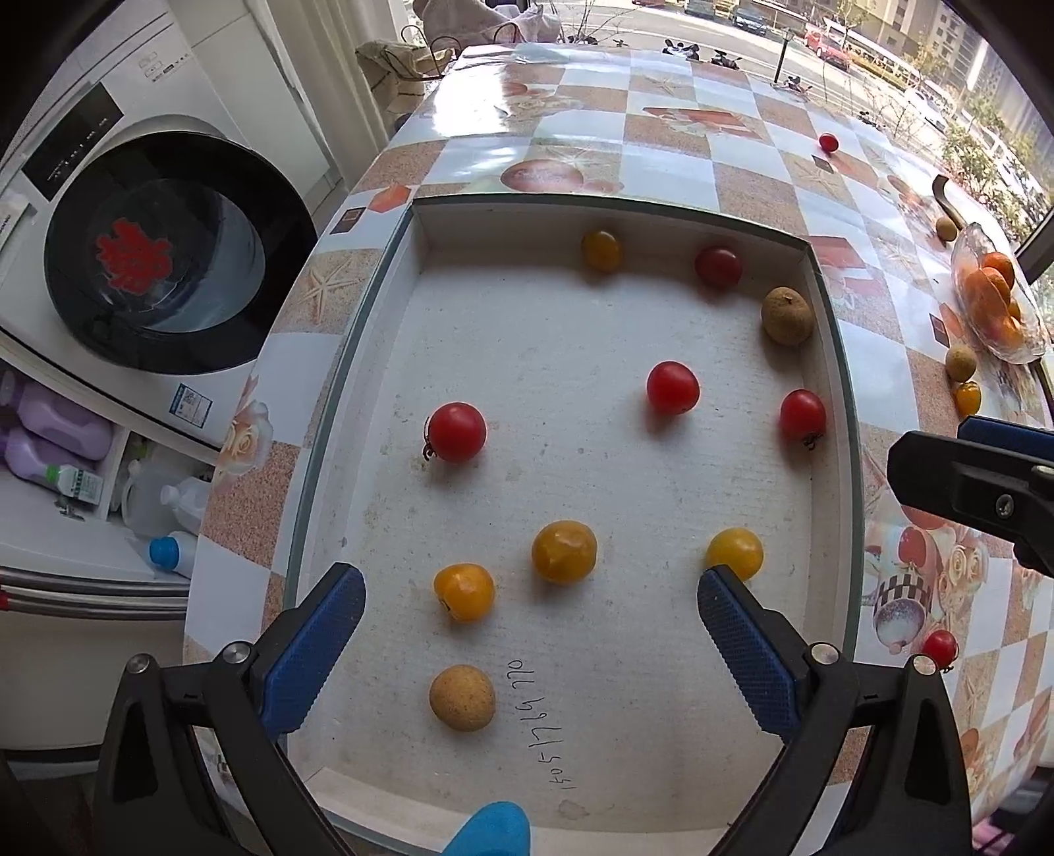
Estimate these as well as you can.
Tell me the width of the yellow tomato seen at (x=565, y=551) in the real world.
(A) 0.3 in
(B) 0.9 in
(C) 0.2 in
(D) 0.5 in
(B)
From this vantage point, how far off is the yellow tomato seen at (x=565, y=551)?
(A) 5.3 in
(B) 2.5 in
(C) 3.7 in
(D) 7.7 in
(A)
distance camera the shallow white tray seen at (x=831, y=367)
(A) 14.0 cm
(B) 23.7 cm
(A)
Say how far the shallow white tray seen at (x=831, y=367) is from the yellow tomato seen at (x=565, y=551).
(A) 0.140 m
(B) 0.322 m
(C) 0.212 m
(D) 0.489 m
(A)
